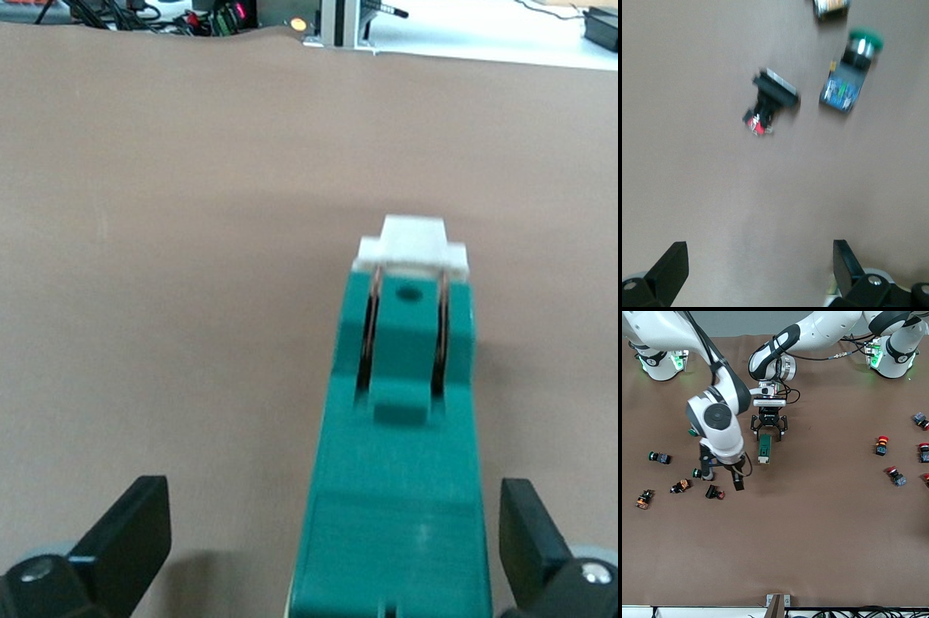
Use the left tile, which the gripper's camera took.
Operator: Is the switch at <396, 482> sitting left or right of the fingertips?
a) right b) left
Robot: a
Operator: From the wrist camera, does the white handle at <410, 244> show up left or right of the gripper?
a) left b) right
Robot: b
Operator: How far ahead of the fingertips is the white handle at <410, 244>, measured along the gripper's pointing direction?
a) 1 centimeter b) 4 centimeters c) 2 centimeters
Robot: b
